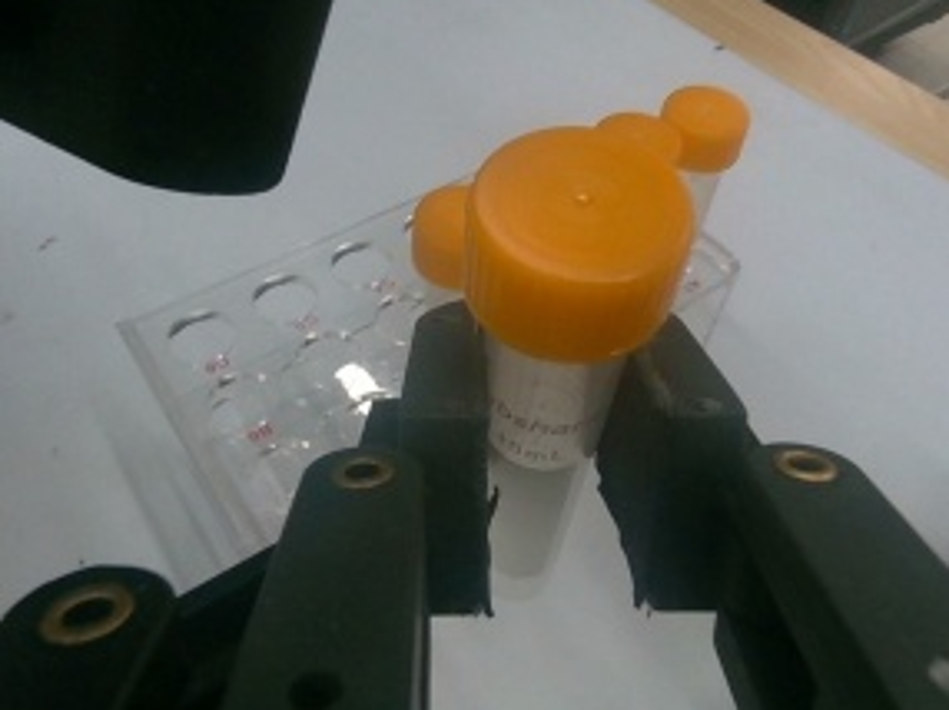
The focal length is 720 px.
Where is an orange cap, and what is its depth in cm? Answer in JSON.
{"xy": [705, 111], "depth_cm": 16.9}
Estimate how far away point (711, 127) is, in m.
0.17
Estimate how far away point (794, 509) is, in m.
0.07
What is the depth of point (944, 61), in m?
1.75
